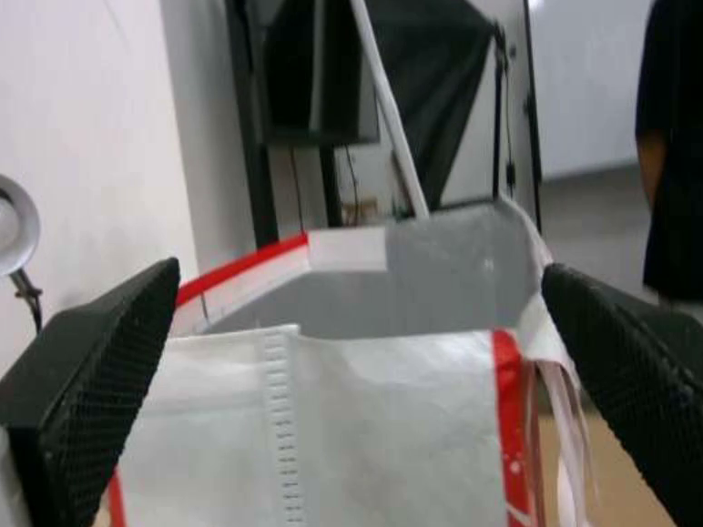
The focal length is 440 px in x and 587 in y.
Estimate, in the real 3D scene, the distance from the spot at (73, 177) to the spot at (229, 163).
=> Roughly 30.5 centimeters
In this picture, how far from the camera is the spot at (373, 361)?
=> Roughly 16.9 centimeters
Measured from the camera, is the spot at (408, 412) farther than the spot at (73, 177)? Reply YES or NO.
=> NO
